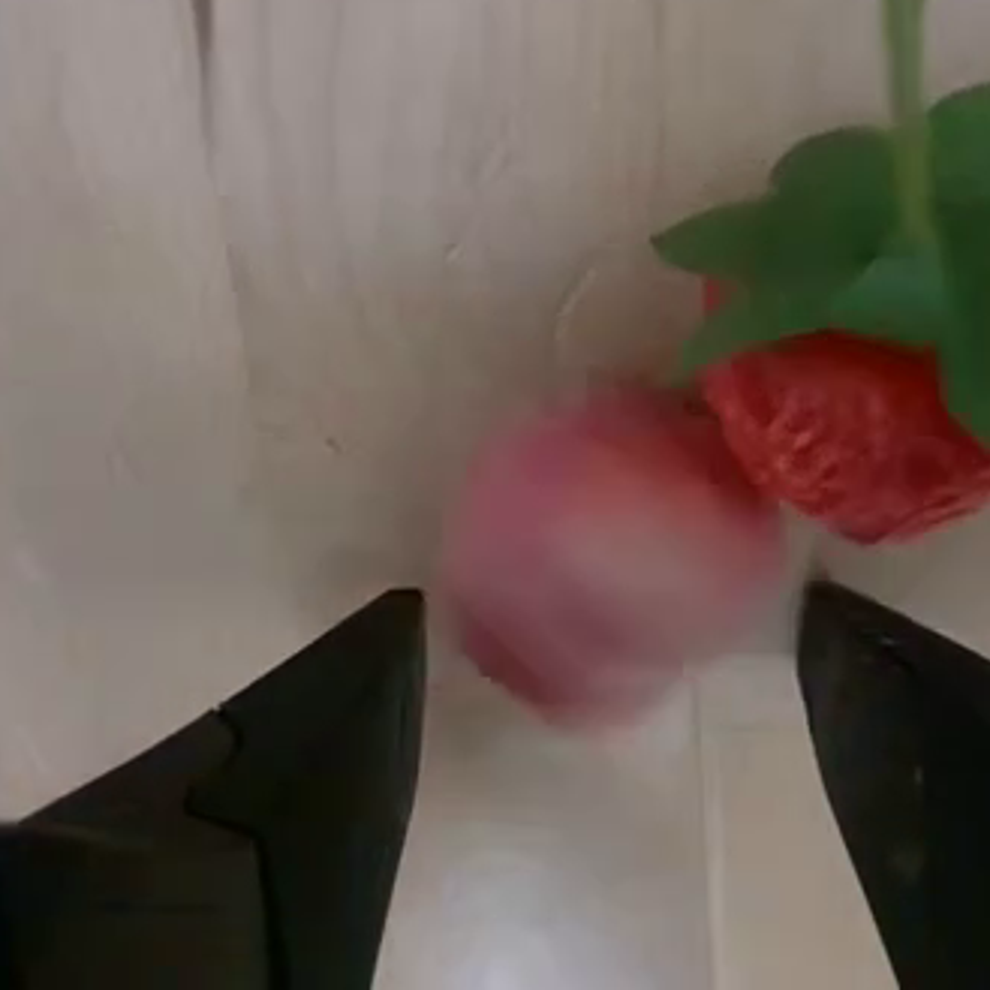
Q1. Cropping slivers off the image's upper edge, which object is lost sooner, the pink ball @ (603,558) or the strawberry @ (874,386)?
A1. the strawberry

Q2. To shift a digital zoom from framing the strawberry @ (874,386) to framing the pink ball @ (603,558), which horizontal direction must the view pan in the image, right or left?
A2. left

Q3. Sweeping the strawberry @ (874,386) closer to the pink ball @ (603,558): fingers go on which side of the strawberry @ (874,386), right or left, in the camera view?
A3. right

